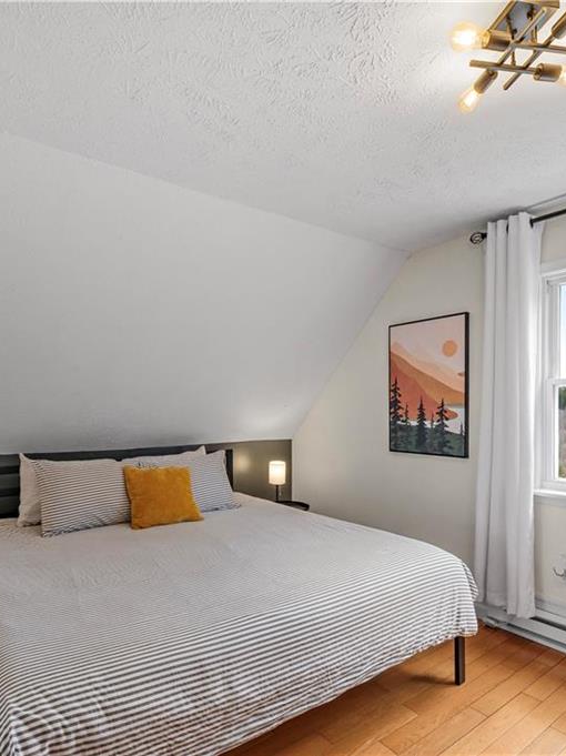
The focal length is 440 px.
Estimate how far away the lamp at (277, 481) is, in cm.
379.2
